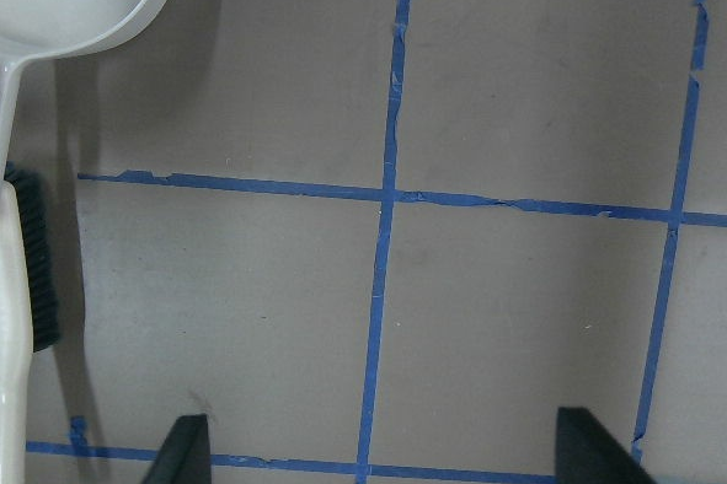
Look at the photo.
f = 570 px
L/R offset from the gripper to the brush bristles @ [37, 257]:
Left by 24.9 cm
gripper approach distance the brush bristles @ [37, 257]:
29.3 cm
